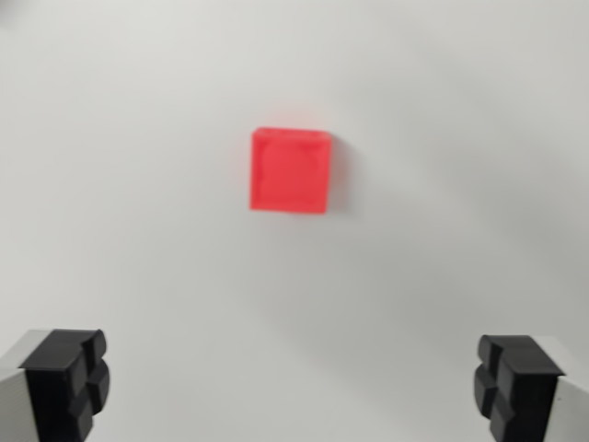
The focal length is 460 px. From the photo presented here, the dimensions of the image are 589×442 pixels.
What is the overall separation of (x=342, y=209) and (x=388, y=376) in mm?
163

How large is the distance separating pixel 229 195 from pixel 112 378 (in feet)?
0.662

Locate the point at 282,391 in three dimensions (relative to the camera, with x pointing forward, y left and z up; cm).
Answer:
(43.0, 1.8, -15.6)

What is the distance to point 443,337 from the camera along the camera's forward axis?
41.7 centimetres

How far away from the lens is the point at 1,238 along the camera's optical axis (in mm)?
385

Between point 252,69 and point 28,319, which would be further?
point 28,319

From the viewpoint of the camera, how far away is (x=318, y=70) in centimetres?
35.4

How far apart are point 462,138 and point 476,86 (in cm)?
4.0

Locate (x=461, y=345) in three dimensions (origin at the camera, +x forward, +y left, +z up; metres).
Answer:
(0.419, -0.143, -0.111)

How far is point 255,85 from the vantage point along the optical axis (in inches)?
14.03

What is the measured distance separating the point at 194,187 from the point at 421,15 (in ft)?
0.712

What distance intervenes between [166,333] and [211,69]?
0.745ft

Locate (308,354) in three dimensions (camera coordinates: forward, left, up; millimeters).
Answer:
(420, -6, -119)

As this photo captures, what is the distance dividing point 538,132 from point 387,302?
0.603 feet

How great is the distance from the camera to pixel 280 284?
1.316 feet

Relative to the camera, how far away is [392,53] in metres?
0.352

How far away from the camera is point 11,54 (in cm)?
34.7

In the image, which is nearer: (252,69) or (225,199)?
(252,69)

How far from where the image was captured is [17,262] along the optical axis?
391 mm

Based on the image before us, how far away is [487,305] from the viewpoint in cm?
40.9

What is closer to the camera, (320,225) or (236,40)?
(236,40)
